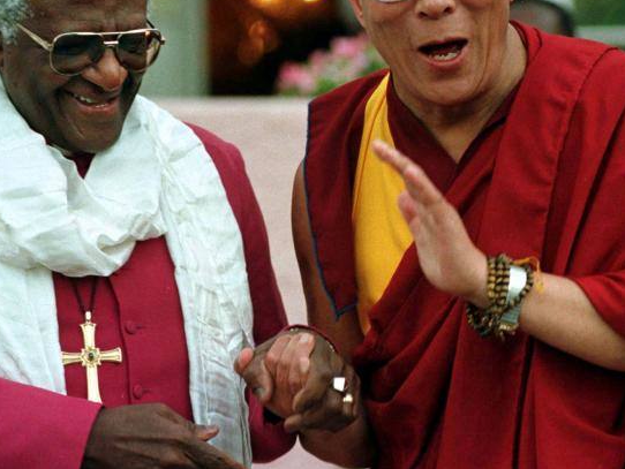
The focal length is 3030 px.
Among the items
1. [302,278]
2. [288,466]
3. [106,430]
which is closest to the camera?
[106,430]

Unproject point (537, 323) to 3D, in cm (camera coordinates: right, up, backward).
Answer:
(38, -15, -506)

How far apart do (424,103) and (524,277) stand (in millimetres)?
848

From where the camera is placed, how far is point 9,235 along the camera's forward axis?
538cm

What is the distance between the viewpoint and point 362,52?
11.7 metres

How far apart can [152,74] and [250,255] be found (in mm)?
8943

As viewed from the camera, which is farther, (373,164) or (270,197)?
(270,197)

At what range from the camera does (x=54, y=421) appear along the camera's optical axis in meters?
5.25

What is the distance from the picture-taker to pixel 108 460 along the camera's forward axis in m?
5.26

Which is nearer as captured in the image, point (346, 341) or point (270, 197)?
point (346, 341)

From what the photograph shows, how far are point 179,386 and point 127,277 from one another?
23 centimetres

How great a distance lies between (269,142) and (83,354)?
3688 millimetres

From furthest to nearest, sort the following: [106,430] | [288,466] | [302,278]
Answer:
1. [288,466]
2. [302,278]
3. [106,430]

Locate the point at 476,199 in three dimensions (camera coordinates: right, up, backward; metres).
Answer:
(0.30, 0.06, -5.56)

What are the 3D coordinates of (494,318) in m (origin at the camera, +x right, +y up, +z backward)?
(0.31, -0.14, -5.10)

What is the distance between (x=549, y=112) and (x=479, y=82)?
0.62 ft

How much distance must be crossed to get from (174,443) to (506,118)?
910 millimetres

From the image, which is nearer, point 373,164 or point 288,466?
point 373,164

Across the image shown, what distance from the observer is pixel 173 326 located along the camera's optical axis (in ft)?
18.7

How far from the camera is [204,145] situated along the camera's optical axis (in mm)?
6231

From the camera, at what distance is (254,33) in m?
22.0

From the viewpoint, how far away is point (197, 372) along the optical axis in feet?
18.5

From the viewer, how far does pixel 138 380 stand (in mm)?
5565
